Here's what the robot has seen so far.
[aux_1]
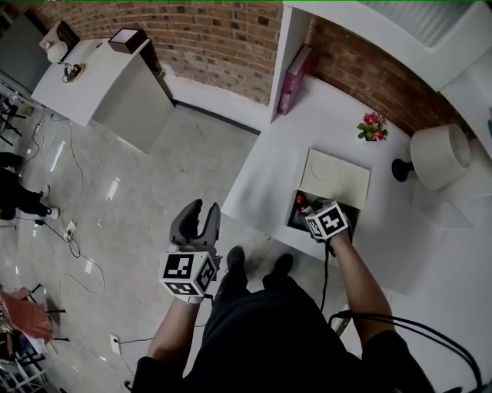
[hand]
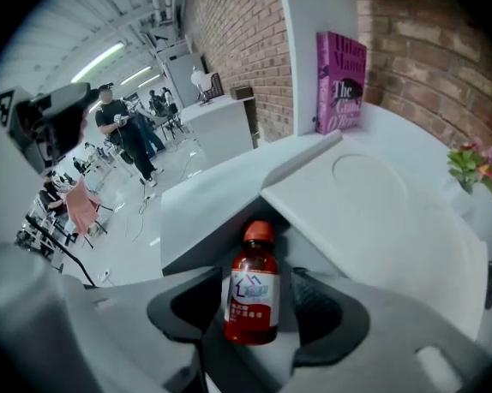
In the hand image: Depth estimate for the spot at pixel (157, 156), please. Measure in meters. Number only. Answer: 2.58
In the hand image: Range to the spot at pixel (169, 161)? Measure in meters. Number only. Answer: 2.26
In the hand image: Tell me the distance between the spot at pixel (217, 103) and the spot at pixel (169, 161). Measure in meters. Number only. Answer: 1.69
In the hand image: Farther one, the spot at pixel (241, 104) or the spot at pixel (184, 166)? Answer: spot at pixel (184, 166)
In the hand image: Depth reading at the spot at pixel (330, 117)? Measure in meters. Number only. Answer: 0.25
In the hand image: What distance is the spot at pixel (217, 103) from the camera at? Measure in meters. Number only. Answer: 1.08
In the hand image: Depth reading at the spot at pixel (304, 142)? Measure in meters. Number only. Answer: 0.27
